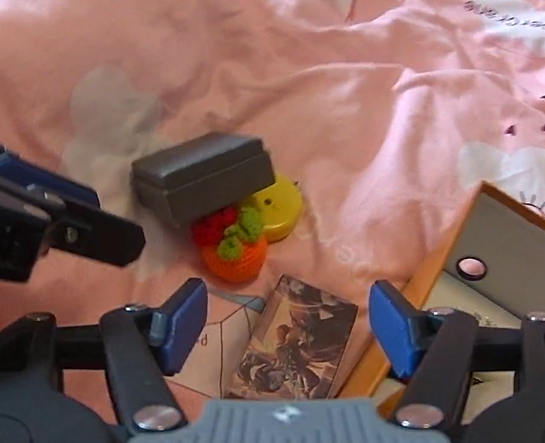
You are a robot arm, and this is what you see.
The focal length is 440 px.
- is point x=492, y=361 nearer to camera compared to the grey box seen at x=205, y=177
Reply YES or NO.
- YES
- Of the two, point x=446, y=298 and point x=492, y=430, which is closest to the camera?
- Point x=492, y=430
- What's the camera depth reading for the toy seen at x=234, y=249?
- Approx. 275 mm
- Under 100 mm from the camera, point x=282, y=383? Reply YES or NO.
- NO
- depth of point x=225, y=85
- Approx. 362 mm
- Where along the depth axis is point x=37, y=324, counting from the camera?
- Approx. 81 mm
